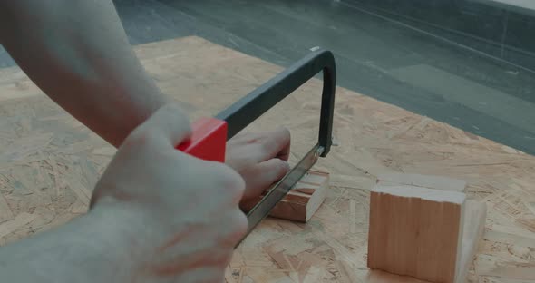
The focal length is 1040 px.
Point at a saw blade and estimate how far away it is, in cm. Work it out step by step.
Pixel: (281, 189)
Edge pixels: (238, 244), (321, 147)
Size in pixels = sqrt((321 - 238)^2 + (244 - 147)^2) = 128 px
Real size ≈ 15.0 cm
Distance = focal length * real size / size in pixels = 1040 * 15.0 / 128 = 121.9 cm
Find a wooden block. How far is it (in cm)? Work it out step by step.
Pixel: (423, 181)
Edge pixels: (377, 177), (465, 185)
Size in pixels = sqrt((465 - 377)^2 + (185 - 177)^2) = 88 px
Real size ≈ 9.5 cm
Distance = focal length * real size / size in pixels = 1040 * 9.5 / 88 = 112.3 cm
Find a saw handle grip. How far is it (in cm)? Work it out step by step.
Pixel: (207, 140)
Edge pixels: (188, 153), (227, 124)
Size in pixels = sqrt((227 - 188)^2 + (153 - 124)^2) = 49 px
Real size ≈ 4.2 cm
Distance = focal length * real size / size in pixels = 1040 * 4.2 / 49 = 89.1 cm
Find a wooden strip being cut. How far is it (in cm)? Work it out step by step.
Pixel: (300, 198)
Edge pixels: (246, 210), (327, 183)
Size in pixels = sqrt((327 - 246)^2 + (210 - 183)^2) = 85 px
Real size ≈ 10.1 cm
Distance = focal length * real size / size in pixels = 1040 * 10.1 / 85 = 123.6 cm
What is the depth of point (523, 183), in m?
1.310
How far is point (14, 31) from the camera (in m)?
1.043
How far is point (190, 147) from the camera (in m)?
0.866
